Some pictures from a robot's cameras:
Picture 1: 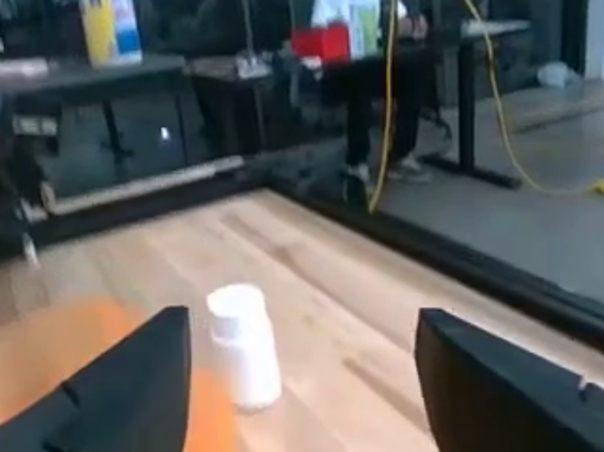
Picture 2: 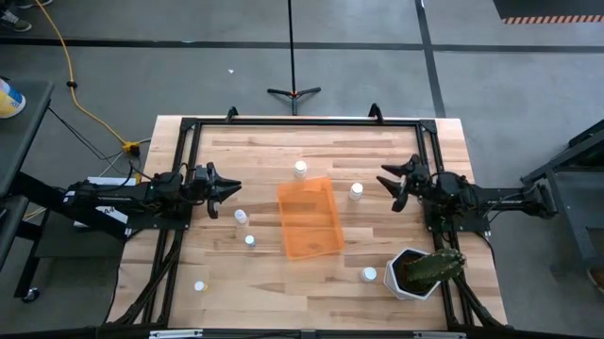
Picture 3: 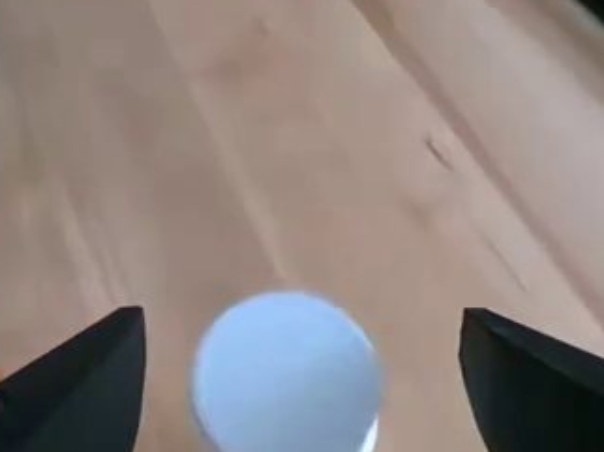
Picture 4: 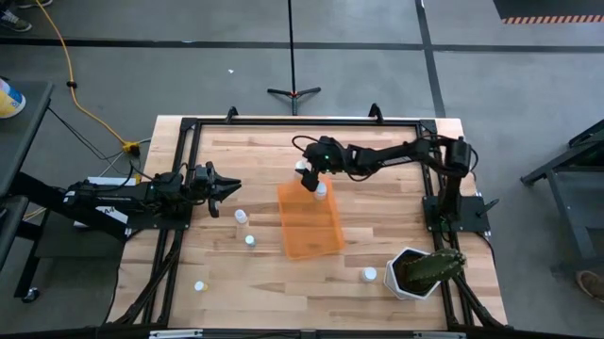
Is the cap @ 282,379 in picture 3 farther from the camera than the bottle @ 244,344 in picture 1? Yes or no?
No
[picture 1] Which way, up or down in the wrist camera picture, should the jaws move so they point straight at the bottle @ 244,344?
down
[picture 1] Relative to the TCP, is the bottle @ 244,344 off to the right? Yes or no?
No
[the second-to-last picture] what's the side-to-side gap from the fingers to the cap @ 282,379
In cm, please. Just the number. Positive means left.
0.6
